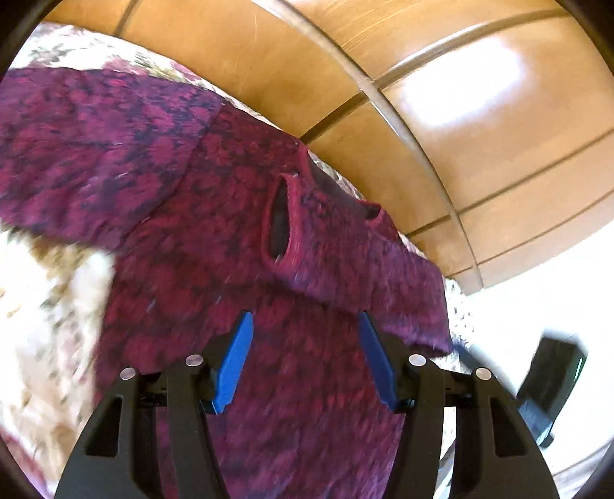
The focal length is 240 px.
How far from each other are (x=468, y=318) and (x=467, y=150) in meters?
0.68

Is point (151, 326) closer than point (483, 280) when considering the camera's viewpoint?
Yes

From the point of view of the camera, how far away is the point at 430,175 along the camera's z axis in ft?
1.24

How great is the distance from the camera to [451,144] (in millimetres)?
314

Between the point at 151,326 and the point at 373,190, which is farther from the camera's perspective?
the point at 373,190

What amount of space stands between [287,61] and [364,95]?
0.370 feet

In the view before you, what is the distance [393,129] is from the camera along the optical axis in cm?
30.7

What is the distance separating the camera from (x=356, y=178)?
395mm

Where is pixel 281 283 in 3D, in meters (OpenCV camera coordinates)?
(-0.019, 0.020, 0.178)

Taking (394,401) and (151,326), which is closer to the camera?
(394,401)

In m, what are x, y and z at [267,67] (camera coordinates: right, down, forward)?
(-0.049, -0.240, 0.229)

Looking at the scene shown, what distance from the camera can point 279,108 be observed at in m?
0.28

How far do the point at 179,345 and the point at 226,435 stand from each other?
0.195ft

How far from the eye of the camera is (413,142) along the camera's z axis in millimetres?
322

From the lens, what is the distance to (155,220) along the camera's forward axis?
129mm

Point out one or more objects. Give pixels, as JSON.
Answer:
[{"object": "floral bed", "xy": [42, 326]}, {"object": "maroon sweater", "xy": [215, 215]}]

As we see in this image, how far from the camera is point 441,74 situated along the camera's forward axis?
21.3 cm

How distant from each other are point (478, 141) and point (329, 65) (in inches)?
11.09
